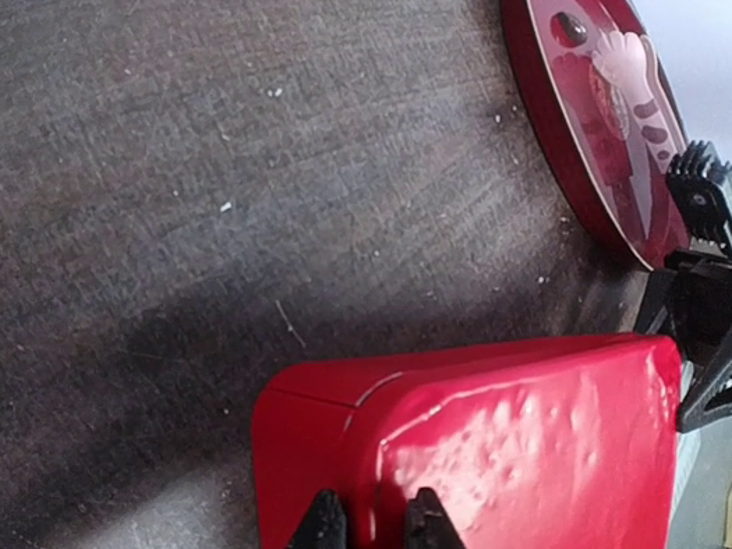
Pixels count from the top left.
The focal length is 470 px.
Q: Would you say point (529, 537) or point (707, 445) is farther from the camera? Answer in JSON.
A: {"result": "point (707, 445)"}
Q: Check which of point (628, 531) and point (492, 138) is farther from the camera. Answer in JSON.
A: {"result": "point (492, 138)"}
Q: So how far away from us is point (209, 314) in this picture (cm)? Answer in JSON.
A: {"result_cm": 13.7}
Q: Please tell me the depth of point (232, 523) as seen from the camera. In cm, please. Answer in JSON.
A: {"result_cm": 13.1}
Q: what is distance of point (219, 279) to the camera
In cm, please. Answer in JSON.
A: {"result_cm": 14.1}
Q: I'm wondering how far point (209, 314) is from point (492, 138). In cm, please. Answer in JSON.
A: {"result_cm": 16.9}
